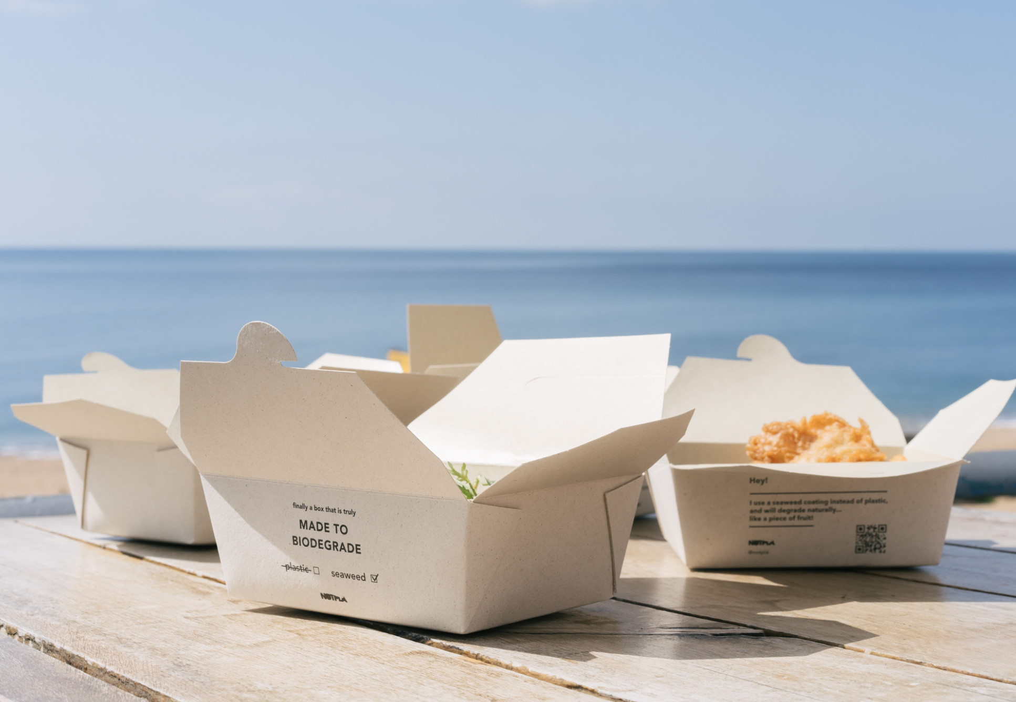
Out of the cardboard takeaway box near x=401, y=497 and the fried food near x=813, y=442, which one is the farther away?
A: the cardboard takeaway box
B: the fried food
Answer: B
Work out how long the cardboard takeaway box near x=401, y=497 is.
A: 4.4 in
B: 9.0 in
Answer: B
